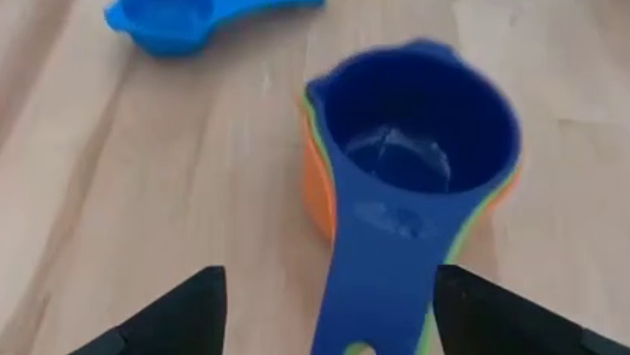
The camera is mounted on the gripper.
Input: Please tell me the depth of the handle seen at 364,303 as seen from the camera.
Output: 5.6 in.
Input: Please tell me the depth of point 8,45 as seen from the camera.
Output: 10.1 in.
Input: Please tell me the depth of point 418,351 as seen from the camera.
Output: 5.4 in.
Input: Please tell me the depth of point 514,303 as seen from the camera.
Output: 3.4 in.
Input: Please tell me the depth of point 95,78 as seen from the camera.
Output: 9.9 in.
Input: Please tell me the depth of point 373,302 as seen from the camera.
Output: 5.6 in.
